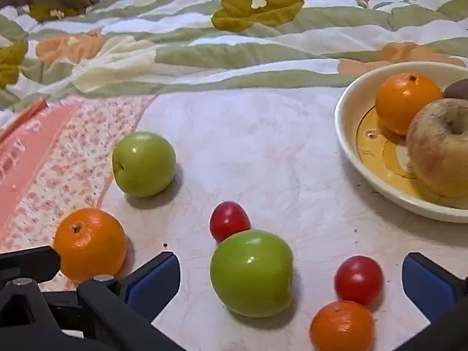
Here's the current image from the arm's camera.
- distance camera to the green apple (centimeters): 20.3
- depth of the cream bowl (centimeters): 23.0
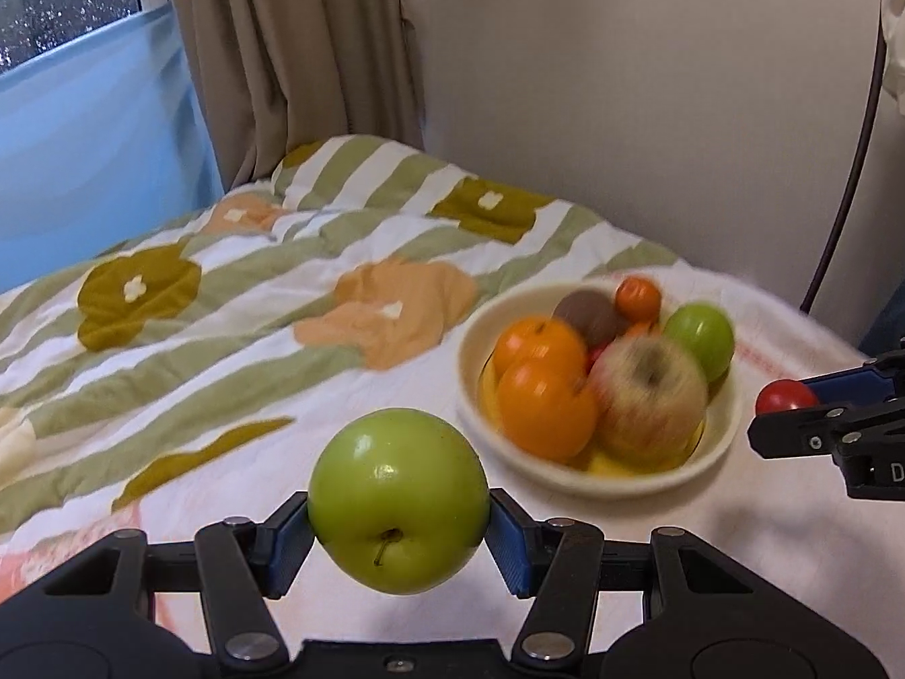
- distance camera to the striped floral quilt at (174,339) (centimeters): 72.2
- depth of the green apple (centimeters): 12.1
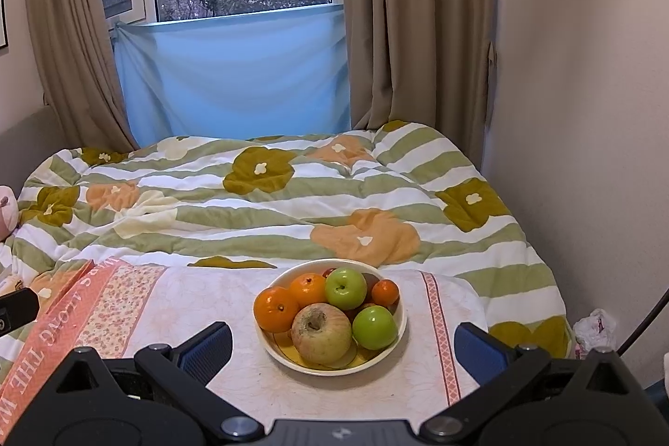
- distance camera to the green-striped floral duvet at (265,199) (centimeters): 103.0
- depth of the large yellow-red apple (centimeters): 38.5
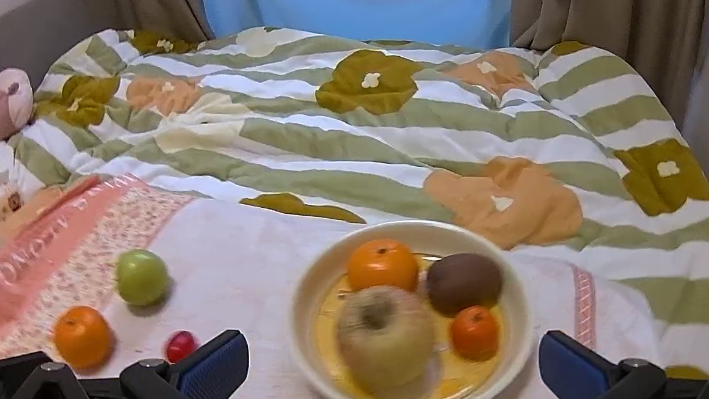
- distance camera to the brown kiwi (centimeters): 36.8
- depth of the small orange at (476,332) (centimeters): 33.7
